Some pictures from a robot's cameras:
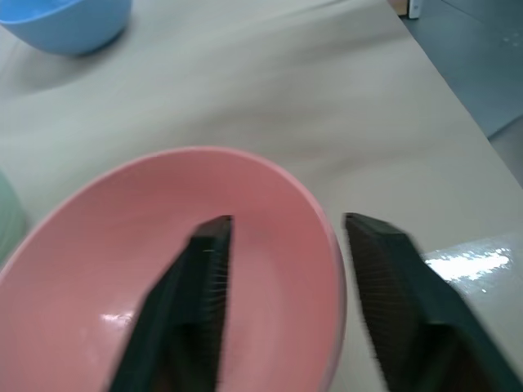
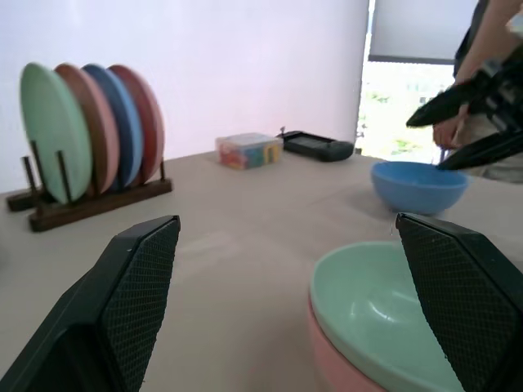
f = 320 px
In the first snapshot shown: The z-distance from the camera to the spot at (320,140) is 21.6 centimeters.
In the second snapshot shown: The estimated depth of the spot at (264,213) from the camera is 48.3 centimeters.
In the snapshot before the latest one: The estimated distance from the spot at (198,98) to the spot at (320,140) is 11.9 centimeters.
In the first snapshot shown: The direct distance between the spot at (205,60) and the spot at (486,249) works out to 26.6 centimeters.
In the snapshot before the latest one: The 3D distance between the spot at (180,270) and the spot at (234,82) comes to 23.1 centimeters.
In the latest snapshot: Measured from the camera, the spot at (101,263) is 6.8 centimeters away.
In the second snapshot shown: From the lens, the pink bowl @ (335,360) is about 17.4 centimeters away.
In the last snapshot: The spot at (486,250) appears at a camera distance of 7.0 centimeters.
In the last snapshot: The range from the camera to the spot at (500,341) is 6.1 centimeters.
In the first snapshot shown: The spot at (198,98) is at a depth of 27.3 centimeters.
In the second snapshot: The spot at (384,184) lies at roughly 45.1 centimeters from the camera.
